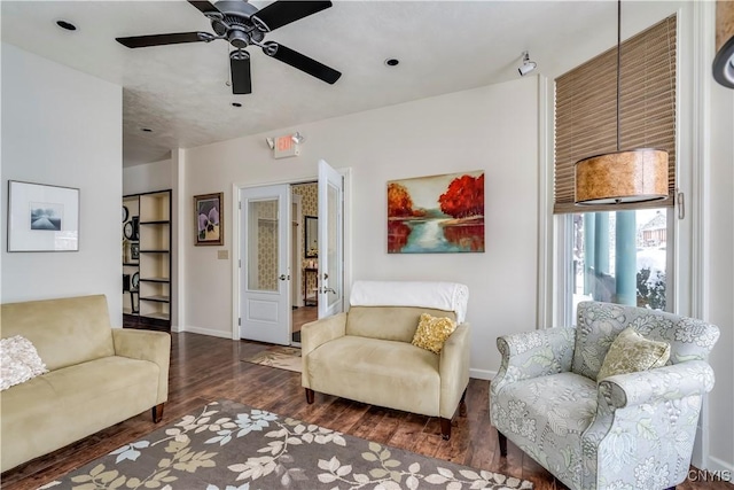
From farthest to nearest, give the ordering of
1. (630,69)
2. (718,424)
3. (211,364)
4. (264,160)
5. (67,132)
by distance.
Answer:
(264,160) > (211,364) > (67,132) > (630,69) > (718,424)

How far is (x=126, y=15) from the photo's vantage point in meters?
2.26

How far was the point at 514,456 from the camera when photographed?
2.07 metres

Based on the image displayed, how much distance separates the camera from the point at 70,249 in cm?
289

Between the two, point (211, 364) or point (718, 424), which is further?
point (211, 364)

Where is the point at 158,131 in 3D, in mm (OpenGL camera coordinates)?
(-2678, 1461, -4391)

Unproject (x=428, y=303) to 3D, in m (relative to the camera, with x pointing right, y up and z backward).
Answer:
(0.54, -0.52, -3.01)

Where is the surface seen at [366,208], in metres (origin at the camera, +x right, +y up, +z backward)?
(-0.01, 0.42, -3.86)

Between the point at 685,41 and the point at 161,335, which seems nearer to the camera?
the point at 685,41

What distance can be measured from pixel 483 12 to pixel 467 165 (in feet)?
4.50

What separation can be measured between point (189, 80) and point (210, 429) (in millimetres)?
2942

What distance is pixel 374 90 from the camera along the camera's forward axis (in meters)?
3.35

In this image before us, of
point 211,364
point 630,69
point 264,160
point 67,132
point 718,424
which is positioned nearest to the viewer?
point 718,424

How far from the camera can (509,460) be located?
2.03 metres

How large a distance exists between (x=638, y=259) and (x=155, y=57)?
397 cm

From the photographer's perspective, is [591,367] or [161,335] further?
[161,335]

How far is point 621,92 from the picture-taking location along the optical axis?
239 centimetres

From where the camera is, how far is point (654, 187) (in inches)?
65.0

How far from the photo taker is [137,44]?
2.05m

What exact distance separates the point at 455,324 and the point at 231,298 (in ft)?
10.8

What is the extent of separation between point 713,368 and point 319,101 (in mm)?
3718

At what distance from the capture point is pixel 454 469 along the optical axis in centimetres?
195

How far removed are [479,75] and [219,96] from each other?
2544mm
